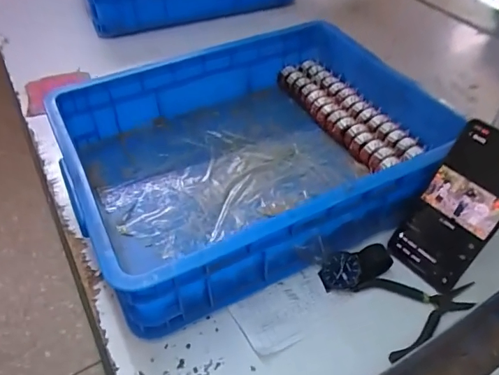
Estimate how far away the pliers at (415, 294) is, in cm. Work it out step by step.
Edges: (356, 286), (472, 285)
Physical span across the line of sight: about 11.4 cm
Span in the image = sqrt((472 - 356)^2 + (286 - 285)^2) = 116 px
Focal length: about 430 px
Distance = focal length * physical span / span in the image = 430 * 11.4 / 116 = 42.3 cm
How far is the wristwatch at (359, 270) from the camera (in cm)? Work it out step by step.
Edges: (321, 282), (387, 250)
Physical span across the line of sight: about 7.6 cm
Span in the image = sqrt((387 - 321)^2 + (282 - 250)^2) = 73 px
Distance = focal length * physical span / span in the image = 430 * 7.6 / 73 = 44.8 cm
